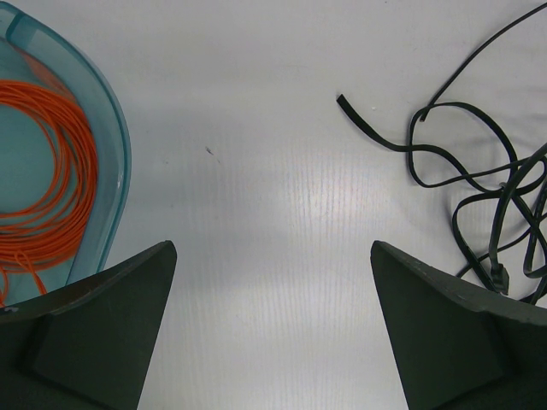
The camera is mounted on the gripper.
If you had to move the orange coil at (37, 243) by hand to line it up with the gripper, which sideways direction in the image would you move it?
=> right
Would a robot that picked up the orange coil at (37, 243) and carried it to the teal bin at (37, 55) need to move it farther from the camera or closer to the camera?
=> closer
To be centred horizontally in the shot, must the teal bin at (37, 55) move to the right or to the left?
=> right
